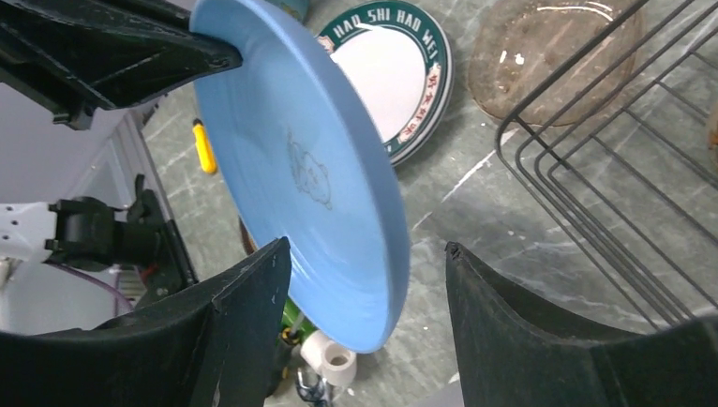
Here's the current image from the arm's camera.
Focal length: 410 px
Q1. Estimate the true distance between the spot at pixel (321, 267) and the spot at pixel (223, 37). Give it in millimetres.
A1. 148

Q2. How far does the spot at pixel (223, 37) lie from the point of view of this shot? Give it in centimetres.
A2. 22.8

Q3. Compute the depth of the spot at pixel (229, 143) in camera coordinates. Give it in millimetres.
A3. 286

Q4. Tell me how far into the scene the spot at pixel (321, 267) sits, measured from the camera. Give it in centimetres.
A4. 26.6

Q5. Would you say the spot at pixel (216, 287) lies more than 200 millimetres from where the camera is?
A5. no

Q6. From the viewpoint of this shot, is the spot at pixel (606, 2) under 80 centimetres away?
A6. yes

